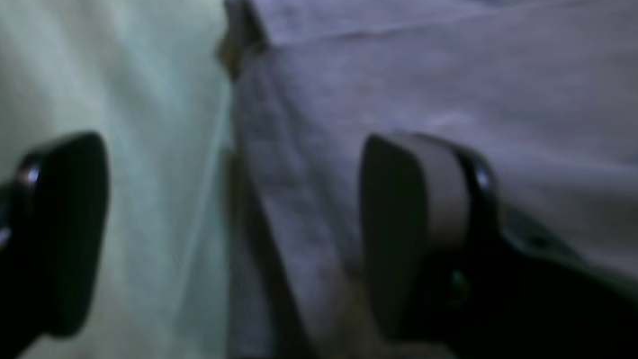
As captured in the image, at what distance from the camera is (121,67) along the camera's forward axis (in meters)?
0.20

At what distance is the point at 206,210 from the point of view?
175mm

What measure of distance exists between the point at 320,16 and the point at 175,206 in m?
0.09

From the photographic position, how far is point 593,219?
165 millimetres

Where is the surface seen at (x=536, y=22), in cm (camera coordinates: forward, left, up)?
(19.5, -7.8, 5.7)

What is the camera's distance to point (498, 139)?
0.18 meters

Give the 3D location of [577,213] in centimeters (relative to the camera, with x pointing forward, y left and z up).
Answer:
(16.6, -7.9, -1.1)

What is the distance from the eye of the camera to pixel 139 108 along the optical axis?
18.8 centimetres

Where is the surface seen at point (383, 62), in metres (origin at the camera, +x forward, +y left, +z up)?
(0.179, -0.022, 0.041)

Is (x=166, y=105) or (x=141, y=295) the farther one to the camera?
(x=166, y=105)

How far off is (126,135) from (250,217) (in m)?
0.06

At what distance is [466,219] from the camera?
0.08 meters

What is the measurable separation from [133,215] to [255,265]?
0.05 metres

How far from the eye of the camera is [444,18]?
0.19 metres

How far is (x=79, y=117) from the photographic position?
0.18 meters

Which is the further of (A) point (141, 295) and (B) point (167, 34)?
(B) point (167, 34)

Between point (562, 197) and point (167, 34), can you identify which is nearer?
point (562, 197)

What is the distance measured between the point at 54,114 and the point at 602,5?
211mm

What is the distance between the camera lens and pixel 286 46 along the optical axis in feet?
0.57

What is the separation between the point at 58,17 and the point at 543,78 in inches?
7.65

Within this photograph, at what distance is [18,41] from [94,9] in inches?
1.40
